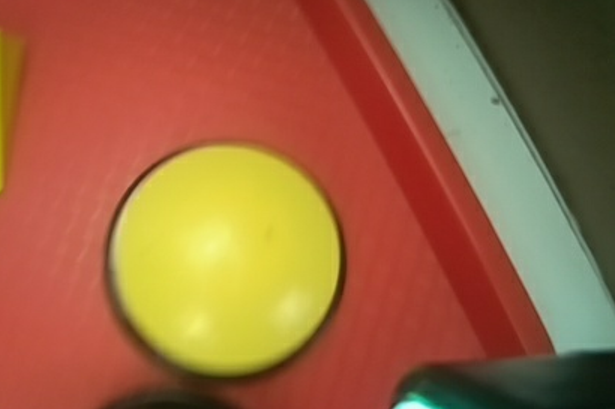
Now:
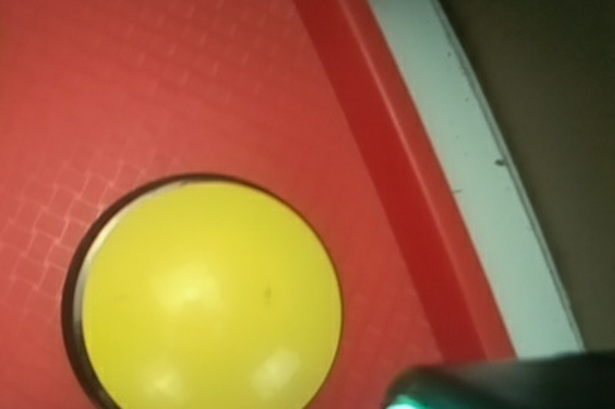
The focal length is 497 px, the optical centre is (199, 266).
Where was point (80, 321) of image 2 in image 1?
[116, 278]
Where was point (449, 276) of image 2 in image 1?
[447, 210]
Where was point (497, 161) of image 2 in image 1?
[492, 99]
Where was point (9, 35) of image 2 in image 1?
[39, 46]
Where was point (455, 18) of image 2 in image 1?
out of view
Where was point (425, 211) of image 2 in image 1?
[418, 154]
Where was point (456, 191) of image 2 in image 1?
[455, 133]
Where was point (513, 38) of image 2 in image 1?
out of view
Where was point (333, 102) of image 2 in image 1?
[328, 66]
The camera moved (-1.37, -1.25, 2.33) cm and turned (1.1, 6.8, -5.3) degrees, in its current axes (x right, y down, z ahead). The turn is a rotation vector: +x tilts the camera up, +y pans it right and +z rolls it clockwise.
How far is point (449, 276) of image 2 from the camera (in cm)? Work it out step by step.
In image 1: (447, 210)
Lens distortion: small
Corrected for the turn = (447, 210) rotated by (-1.1, -6.8, 5.3) degrees = (380, 241)
Disparity in x = 380 - 449 = -69 px
Pixels from centre = 380 - 199 = 181 px
Depth = (focal length * move right - pixels from centre * move ahead) / disparity = (497 * (-1.37) - 181 * 2.33) / (-69) = (-680.89 - 421.73) / (-69) = -1102.62 / (-69) = 16.0 cm
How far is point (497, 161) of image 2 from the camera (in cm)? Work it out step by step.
In image 1: (492, 99)
Lens distortion: too large to triangulate
Estimated depth ≈ 18.9 cm
